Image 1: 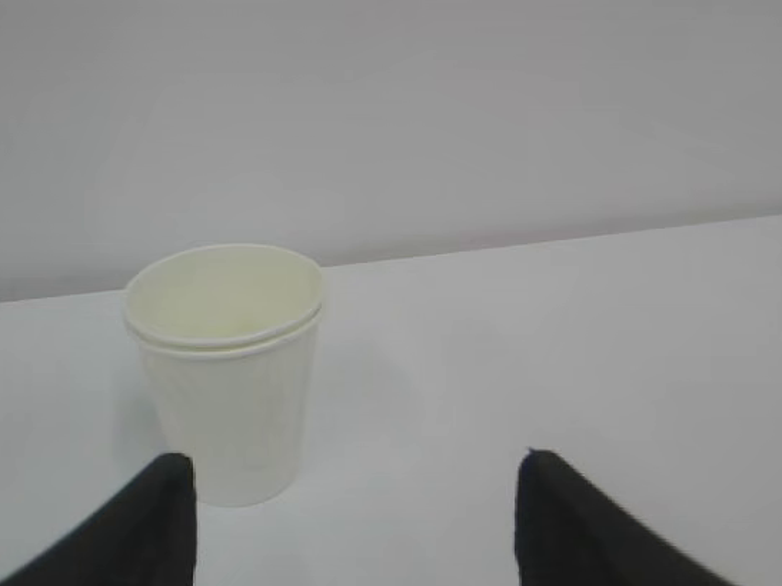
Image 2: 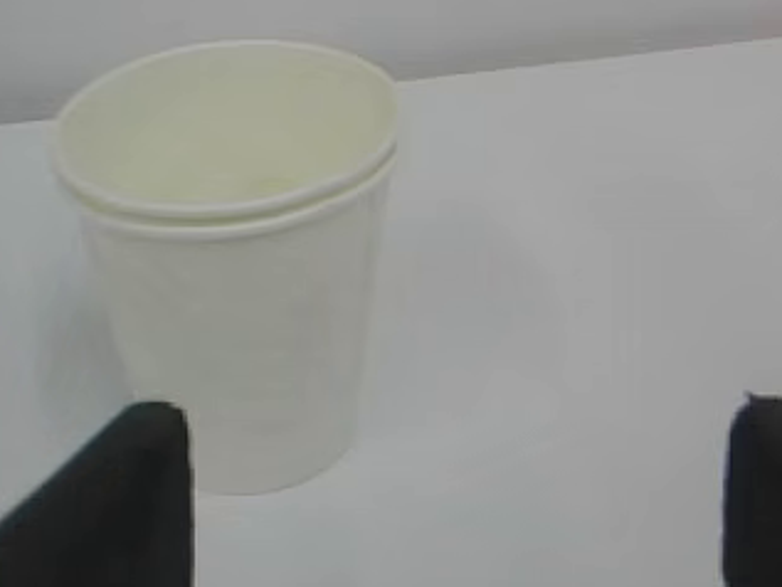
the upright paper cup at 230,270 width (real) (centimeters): 6.0
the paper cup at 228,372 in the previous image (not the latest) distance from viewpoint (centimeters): 24.1
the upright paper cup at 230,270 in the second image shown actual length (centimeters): 10.7
